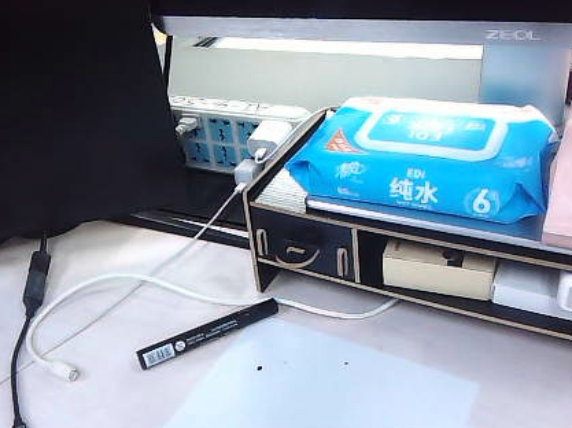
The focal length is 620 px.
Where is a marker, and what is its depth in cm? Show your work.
Location: (176, 346)
Opposite edges: (138, 361), (277, 304)
Apparent size = √((277 − 138)² + (361 − 304)²) = 150 px
True size ≈ 13.9 cm
Depth = focal length × true size / apparent size = 620 × 13.9 / 150 = 57.5 cm
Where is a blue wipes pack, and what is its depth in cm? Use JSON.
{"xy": [453, 158], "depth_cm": 48.7}
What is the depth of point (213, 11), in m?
0.557
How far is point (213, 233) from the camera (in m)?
0.724
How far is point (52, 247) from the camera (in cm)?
74.8
